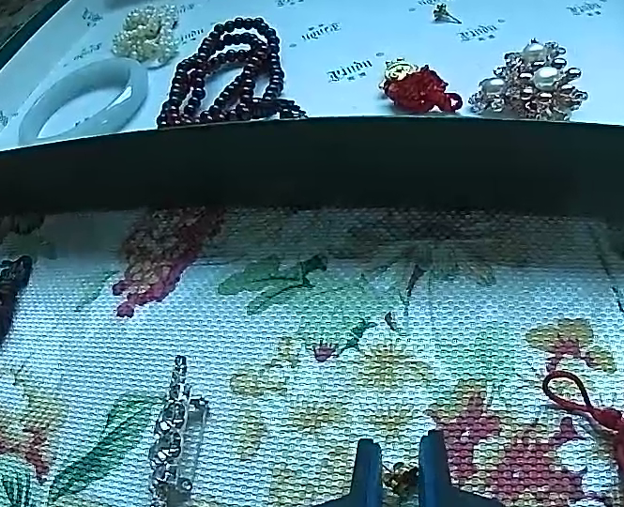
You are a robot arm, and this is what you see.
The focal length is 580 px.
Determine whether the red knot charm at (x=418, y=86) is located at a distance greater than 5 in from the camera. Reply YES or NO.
YES
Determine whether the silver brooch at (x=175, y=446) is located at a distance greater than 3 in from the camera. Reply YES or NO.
YES
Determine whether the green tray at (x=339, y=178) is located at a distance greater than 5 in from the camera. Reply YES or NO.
YES
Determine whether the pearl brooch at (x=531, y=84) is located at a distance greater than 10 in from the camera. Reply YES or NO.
NO
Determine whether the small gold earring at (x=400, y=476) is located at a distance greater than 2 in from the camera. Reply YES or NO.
YES
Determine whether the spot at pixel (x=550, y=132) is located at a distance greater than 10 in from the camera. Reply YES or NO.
NO
